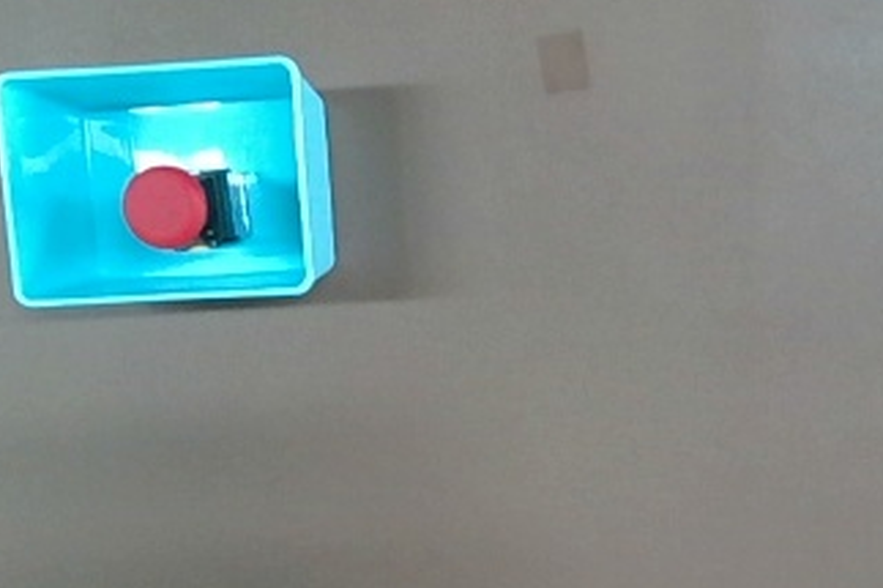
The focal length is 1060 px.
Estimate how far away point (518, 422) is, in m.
0.565
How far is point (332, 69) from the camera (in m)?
0.546
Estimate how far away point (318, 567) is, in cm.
57.9
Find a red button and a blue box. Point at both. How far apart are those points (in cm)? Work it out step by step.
Red button: at (162, 201), depth ≈ 48.1 cm
Blue box: at (77, 132), depth ≈ 54.3 cm
Gap in the image plane ≈ 8.1 cm
Depth gap = 54.3 − 48.1 = 6.2 cm
Straight-line distance = √(gap in the image plane² + depth gap²) = √(8.1² + 6.2²) = 10.2 cm
